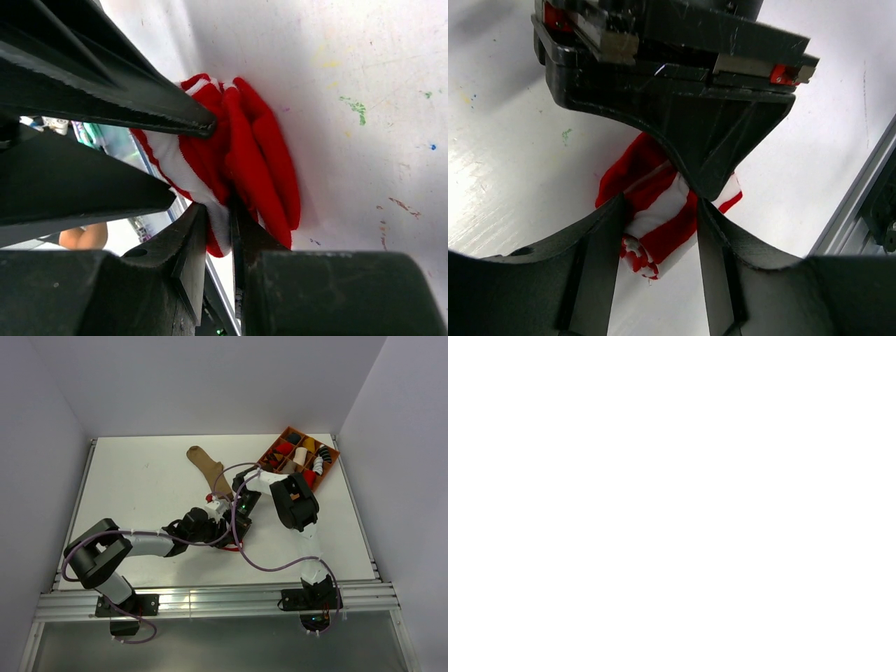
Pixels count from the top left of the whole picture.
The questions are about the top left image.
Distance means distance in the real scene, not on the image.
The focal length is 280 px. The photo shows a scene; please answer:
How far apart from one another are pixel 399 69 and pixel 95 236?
0.98 m

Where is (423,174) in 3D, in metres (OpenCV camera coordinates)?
(0.051, 0.002, 0.071)

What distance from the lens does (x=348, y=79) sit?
77mm

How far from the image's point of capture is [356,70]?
74 mm

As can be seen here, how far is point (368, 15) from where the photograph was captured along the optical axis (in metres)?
0.07

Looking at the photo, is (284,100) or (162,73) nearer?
(284,100)

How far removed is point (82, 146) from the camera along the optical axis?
0.417ft

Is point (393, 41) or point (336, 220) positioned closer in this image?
point (393, 41)

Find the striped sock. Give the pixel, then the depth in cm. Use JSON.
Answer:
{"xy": [259, 161], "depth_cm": 10.8}

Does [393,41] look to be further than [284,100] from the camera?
No

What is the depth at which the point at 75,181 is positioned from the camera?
0.362ft

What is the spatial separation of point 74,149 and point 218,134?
0.219 feet

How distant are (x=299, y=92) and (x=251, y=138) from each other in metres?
0.03

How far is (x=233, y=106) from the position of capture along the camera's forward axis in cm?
11.3

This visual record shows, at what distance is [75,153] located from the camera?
0.400ft

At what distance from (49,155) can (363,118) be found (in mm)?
120

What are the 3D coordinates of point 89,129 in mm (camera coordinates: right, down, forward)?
(-297, -79, 581)

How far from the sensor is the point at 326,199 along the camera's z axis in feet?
0.35
